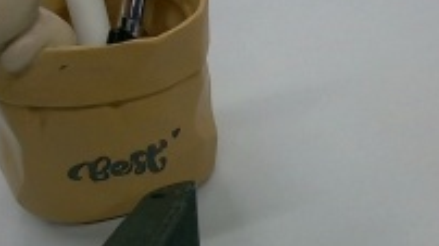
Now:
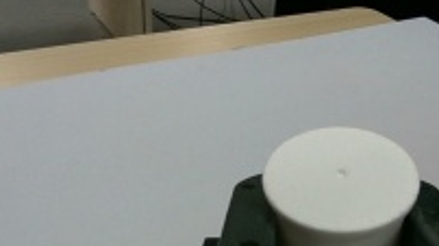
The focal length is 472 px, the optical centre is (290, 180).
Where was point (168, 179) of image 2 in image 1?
[397, 6]
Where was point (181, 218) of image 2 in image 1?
[417, 34]
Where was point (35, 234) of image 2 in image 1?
[302, 34]
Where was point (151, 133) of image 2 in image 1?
out of view
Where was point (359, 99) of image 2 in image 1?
out of view
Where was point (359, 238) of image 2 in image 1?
moved
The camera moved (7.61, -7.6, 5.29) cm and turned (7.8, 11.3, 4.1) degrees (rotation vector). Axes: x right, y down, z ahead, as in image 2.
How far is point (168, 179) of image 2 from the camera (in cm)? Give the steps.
In image 1: (397, 6)
Lens distortion: small
Without the rotation = (397, 6) rotated by (-7.8, -11.3, -4.1) degrees = (290, 75)
Shift in x = 290 − 168 = 122 px
Pixels from centre = 290 − 290 = 0 px
Depth = (focal length × move right − pixels from centre × move ahead) / shift = (472 × 7.61 − 0 × 5.29) / 122 = (3591.92 − 0) / 122 = 3591.92 / 122 = 29.4 cm
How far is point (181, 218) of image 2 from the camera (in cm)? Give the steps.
In image 1: (417, 34)
Lens distortion: small
Without the rotation = (417, 34) rotated by (-7.8, -11.3, -4.1) degrees = (311, 100)
Shift in x = 311 − 181 = 130 px
Pixels from centre = 311 − 290 = 21 px
Depth = (focal length × move right − pixels from centre × move ahead) / shift = (472 × 7.61 − 21 × 5.29) / 130 = (3591.92 − 111.09) / 130 = 3480.83 / 130 = 26.8 cm
